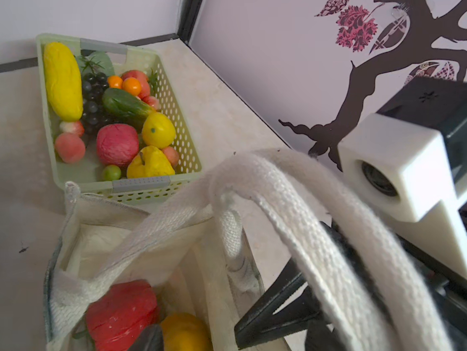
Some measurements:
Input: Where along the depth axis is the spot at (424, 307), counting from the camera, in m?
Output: 0.080 m.
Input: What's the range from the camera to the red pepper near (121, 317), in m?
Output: 0.294 m.
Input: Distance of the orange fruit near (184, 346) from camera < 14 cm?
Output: No.
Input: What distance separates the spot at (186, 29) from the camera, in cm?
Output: 82.8 cm.
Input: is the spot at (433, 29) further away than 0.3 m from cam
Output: Yes.
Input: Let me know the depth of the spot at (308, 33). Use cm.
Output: 66.0 cm.
